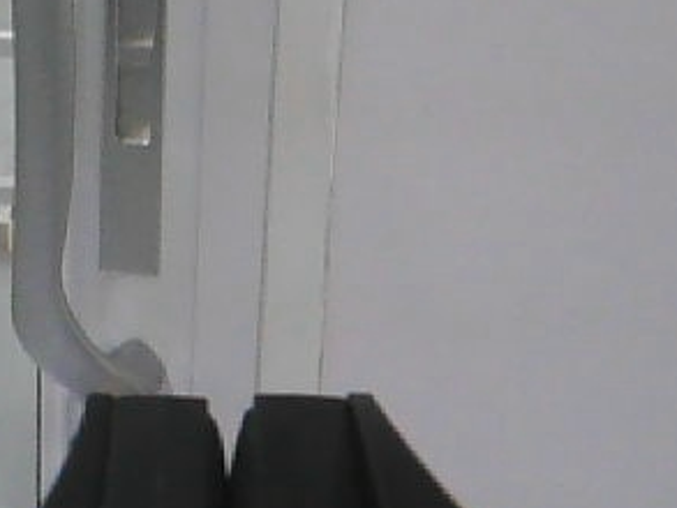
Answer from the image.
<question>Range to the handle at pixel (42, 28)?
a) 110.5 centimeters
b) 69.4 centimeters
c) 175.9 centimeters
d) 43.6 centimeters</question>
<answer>d)</answer>
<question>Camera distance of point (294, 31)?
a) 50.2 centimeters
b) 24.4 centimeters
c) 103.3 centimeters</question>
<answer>a)</answer>
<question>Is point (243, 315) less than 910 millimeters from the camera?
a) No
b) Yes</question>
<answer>b)</answer>
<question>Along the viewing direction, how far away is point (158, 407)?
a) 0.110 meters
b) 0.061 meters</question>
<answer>a)</answer>
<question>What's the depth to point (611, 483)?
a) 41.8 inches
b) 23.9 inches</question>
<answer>b)</answer>
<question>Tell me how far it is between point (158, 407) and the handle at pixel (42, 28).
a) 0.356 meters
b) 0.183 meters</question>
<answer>a)</answer>
